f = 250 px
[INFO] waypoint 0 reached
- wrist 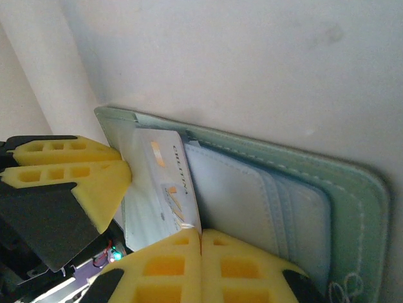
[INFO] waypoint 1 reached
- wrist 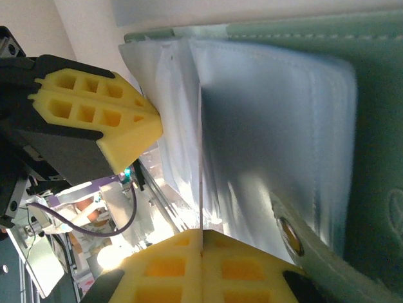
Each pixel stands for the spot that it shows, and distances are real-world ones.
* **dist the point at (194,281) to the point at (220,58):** 0.065 meters
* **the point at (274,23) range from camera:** 0.062 meters
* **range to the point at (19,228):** 0.846 meters
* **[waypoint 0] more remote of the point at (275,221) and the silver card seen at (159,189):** The silver card seen at (159,189)
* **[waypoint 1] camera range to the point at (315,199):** 0.069 meters
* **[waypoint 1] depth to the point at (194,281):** 0.059 meters
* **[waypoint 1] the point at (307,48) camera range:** 0.056 meters
